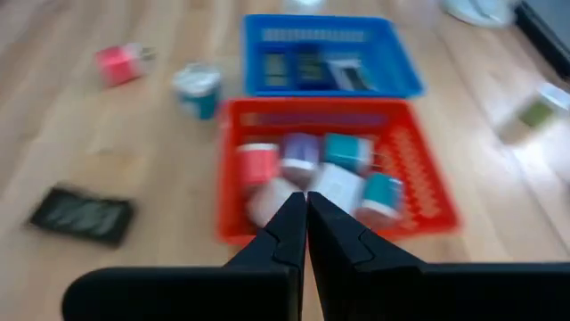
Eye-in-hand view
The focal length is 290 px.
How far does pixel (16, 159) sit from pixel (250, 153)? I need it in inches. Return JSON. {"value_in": 8.0}
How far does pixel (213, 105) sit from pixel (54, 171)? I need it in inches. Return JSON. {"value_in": 5.7}
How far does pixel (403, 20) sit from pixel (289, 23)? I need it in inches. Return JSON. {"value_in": 8.2}
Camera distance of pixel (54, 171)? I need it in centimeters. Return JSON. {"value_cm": 24.4}
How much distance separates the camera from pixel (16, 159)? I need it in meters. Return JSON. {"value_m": 0.247}
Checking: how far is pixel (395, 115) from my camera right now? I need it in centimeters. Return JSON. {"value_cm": 24.8}
